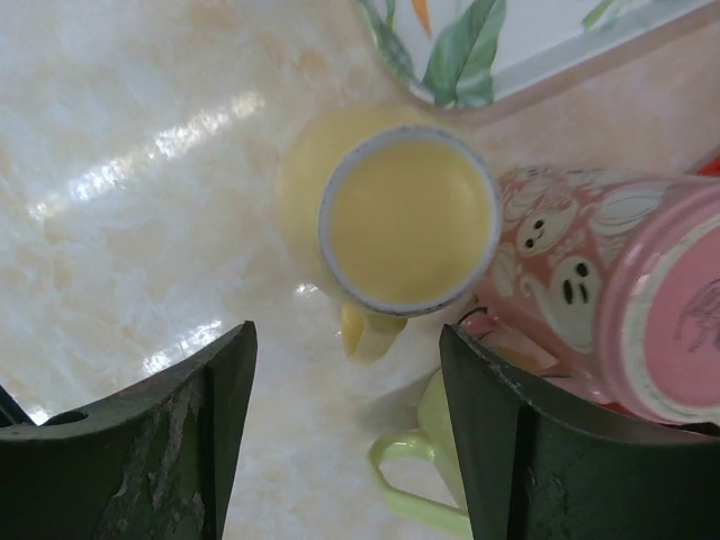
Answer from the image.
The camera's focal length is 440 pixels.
Should the hand be moved left or right to match up with the green handle?
From what I can see, right.
To center the gripper on the pink floral mug at 603,272, go left or right?
It's right for the pink floral mug at 603,272.
Side offset from my fingertips to the yellow mug at 388,208?
From here, 0.5 inches to the right.
